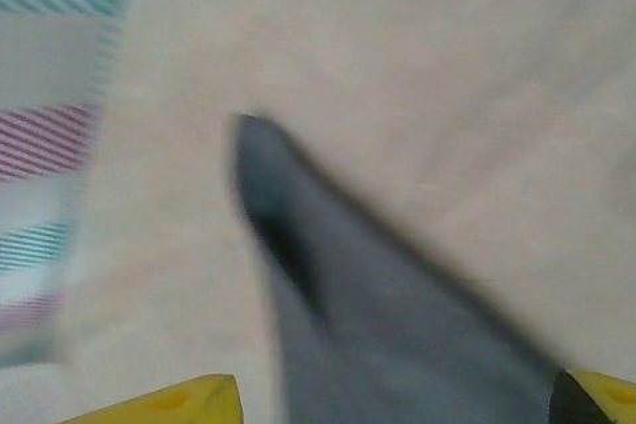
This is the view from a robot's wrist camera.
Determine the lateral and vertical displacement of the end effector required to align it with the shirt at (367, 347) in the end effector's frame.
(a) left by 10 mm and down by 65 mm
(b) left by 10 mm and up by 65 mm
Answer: a
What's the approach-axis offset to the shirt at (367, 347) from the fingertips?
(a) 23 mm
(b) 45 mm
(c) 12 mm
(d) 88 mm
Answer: d
